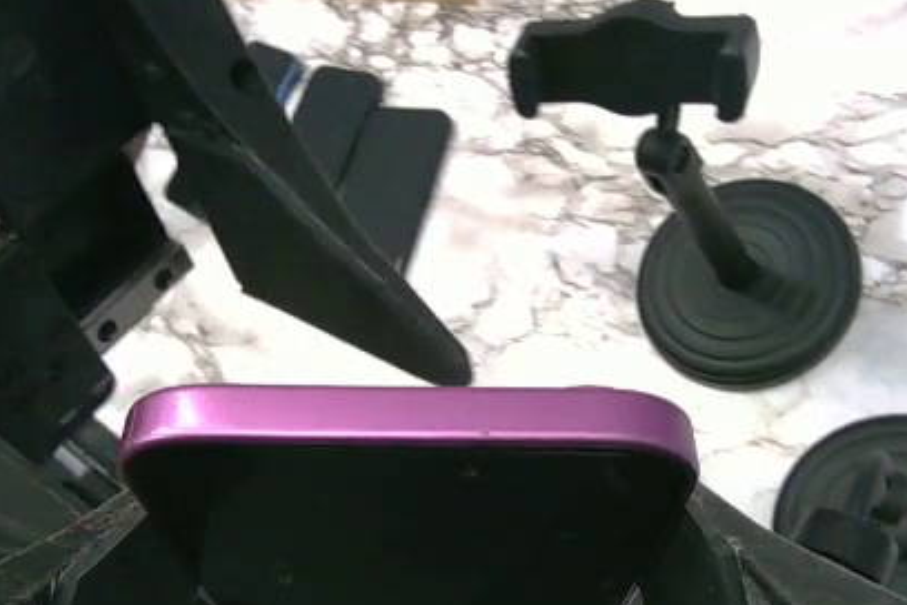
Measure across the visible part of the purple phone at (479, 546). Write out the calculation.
Real span ~ 6.7 cm
Edges: (180, 545), (658, 548)
Span in pixels = sqrt((658 - 180)**2 + (548 - 545)**2) = 478 px
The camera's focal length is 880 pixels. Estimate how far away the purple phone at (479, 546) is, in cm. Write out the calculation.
Distance = focal length * real span / span in pixels = 880 * 6.7 / 478 = 12.3 cm
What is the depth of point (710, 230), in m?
0.383
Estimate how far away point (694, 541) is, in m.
0.108
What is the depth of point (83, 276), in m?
0.214
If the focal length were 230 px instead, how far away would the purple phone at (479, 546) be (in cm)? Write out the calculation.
Distance = focal length * real span / span in pixels = 230 * 6.7 / 478 = 3.2 cm
